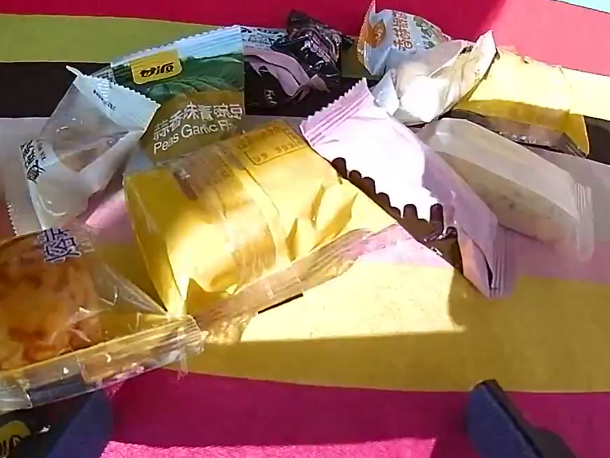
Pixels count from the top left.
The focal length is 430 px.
Operator: In the real world, how wide is the yellow packet at 247,221?
A) 0.061m
B) 0.090m
Robot: A
Operator: Give me the range from the camera to the yellow packet at 247,221.
A) 0.062m
B) 0.108m
Robot: B
